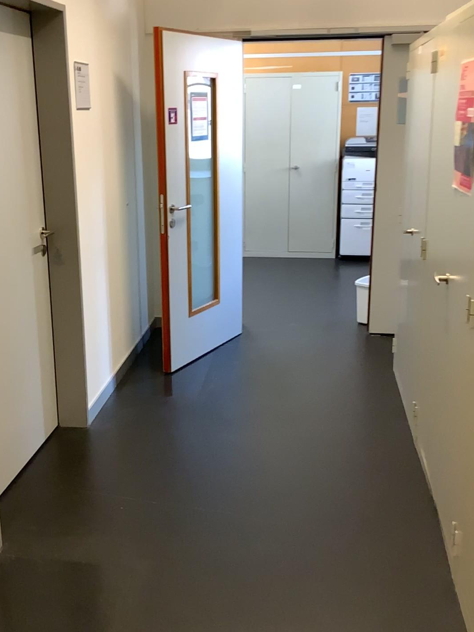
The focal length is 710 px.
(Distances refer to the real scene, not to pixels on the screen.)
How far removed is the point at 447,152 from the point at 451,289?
1.63 ft

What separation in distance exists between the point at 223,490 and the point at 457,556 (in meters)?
1.06

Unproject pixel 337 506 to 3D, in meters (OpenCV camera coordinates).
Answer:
(0.40, 0.77, 2.93)

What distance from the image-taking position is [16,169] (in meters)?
3.04

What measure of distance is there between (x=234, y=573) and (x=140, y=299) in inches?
103

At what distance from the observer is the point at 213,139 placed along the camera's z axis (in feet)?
14.8

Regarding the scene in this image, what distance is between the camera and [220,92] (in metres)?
4.48

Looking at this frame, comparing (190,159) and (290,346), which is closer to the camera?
(190,159)

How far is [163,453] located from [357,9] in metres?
3.05

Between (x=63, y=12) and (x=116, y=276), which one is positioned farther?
(x=116, y=276)

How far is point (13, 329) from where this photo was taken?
10.1 ft

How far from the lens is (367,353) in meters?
4.71

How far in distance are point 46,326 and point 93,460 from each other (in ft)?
2.24

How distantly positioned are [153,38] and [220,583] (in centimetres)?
335

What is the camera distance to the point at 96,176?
3698mm

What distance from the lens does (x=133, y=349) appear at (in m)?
4.76

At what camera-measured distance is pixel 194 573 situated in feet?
8.30

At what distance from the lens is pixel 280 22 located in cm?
451

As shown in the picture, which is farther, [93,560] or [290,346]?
[290,346]

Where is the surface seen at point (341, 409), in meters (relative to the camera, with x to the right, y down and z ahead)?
(0.55, 0.50, 3.84)

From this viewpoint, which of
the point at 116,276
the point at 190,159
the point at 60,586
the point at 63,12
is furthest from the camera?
the point at 116,276

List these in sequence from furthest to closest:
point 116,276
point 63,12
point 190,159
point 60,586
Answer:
point 116,276 → point 190,159 → point 63,12 → point 60,586

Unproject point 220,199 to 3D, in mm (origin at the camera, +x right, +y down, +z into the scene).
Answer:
(-109, -773, 4672)
